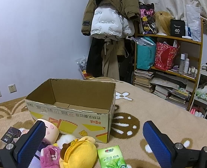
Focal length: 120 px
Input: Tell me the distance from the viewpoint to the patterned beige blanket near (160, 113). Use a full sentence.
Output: Relative to the camera, the patterned beige blanket near (160, 113) sits at a depth of 0.40 m.
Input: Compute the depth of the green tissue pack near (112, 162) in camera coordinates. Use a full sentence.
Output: The image puts the green tissue pack near (112, 162) at a depth of 0.20 m.
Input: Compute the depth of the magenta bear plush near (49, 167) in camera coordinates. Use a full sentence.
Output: The magenta bear plush near (49, 167) appears at a camera distance of 0.16 m.
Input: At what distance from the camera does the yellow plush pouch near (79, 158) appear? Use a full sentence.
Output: From the viewpoint of this photo, the yellow plush pouch near (79, 158) is 0.19 m away.
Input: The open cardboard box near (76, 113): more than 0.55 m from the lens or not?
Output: No.
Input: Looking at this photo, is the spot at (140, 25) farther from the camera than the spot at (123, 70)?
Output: No.
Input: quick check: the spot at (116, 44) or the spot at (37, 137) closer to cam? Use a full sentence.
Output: Looking at the spot at (116, 44) and the spot at (37, 137), what sits nearer the lens is the spot at (37, 137).
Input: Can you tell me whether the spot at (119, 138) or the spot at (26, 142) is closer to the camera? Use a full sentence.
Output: Between the spot at (119, 138) and the spot at (26, 142), the one that comes first in depth is the spot at (26, 142).
